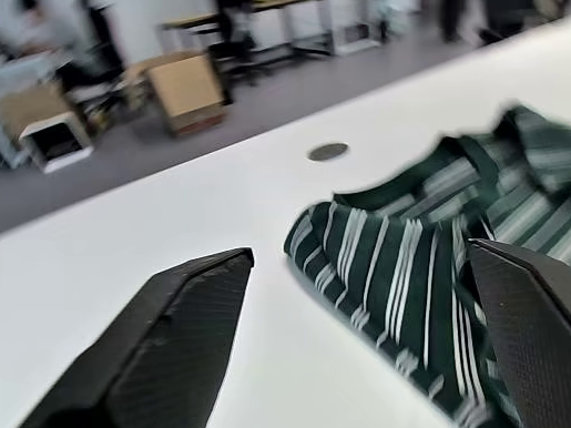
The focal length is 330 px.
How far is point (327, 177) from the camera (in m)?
0.383
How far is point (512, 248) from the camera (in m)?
0.086
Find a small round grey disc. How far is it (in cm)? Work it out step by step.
Location: (327, 152)
Opposite edges: (309, 157), (347, 146)
Span in the image = √((347 − 309)² + (157 − 146)²) = 40 px
Actual span ≈ 5.3 cm
Depth = focal length × actual span / span in the image = 330 × 5.3 / 40 = 43.7 cm
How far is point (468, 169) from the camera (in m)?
0.333
